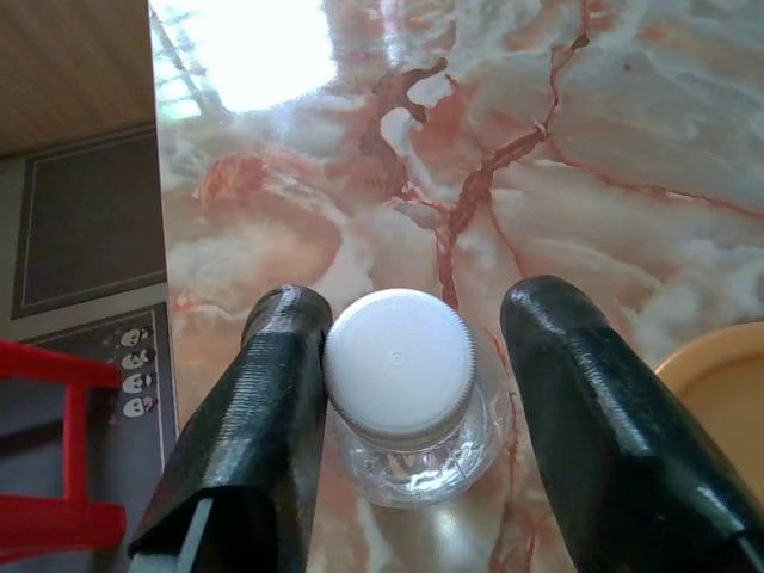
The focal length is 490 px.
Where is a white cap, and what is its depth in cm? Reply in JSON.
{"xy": [399, 351], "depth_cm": 8.9}
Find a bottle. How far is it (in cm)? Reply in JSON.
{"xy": [420, 420], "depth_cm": 8.5}
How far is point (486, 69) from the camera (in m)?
0.31
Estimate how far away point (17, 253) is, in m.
1.10
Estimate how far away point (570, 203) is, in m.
0.26
